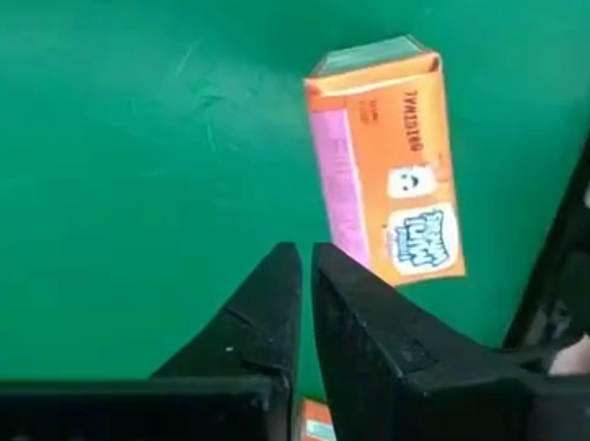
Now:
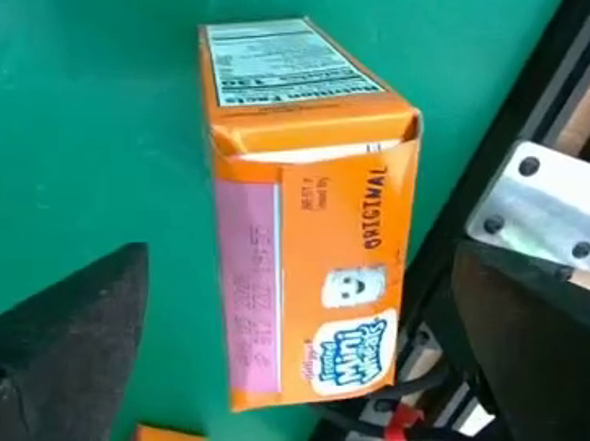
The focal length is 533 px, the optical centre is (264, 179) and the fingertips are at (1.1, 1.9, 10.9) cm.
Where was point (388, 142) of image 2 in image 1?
[418, 75]
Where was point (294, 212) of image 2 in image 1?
[357, 126]
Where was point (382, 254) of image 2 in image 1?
[426, 155]
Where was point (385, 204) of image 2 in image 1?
[420, 117]
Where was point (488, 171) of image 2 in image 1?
out of view
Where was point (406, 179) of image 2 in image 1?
[434, 99]
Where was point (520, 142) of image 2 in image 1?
out of view
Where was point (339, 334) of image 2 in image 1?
[407, 220]
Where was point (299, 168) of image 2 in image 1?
[355, 95]
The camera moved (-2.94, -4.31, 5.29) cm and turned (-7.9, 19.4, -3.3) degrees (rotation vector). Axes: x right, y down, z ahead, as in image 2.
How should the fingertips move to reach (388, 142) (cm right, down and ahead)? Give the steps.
Match in image 1: (418, 75)
Lens distortion: small
With the camera's turn undone = (418, 75) rotated by (7.9, -19.4, 3.3) degrees = (243, 5)
Shift in x = 243 - 388 = -145 px
Pixels from centre = 243 - 264 = -21 px
Depth = (focal length * move right - pixels from centre * move ahead) / shift = (533 * (-2.94) - (-21) * 5.29) / (-145) = (-1567.02 - (-111.09)) / (-145) = -1455.93 / (-145) = 10.0 cm
Right of the camera = (x - centre x) * depth / focal length = (388 - 264) * 10.0 / 533 = 2.3 cm
Down from the camera = (y - centre y) * depth / focal length = (142 - 179) * 10.0 / 533 = -0.7 cm
Offset = (right, down, depth) - fingertips = (2.3, -0.7, 10.0) - (1.1, 1.9, 10.9) = (1.2, -2.6, -0.9) cm
Between the fingers? no
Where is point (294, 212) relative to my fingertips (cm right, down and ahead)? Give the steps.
Match in image 1: (357, 126)
Lens distortion: small
With the camera's turn undone = (357, 126) rotated by (7.9, -19.4, 3.3) degrees = (180, 50)
Shift in y = 50 - 212 = -162 px
Pixels from centre = 50 - 179 = -129 px
Depth = (focal length * move down - pixels from centre * move ahead) / shift = (533 * (-4.31) - (-129) * 5.29) / (-162) = (-2297.23 - (-682.41)) / (-162) = -1614.82 / (-162) = 10.0 cm
Right of the camera = (x - centre x) * depth / focal length = (294 - 264) * 10.0 / 533 = 0.6 cm
Down from the camera = (y - centre y) * depth / focal length = (212 - 179) * 10.0 / 533 = 0.6 cm
Offset = (right, down, depth) - fingertips = (0.6, 0.6, 10.0) - (1.1, 1.9, 10.9) = (-0.5, -1.3, -0.9) cm
Between the fingers? maybe
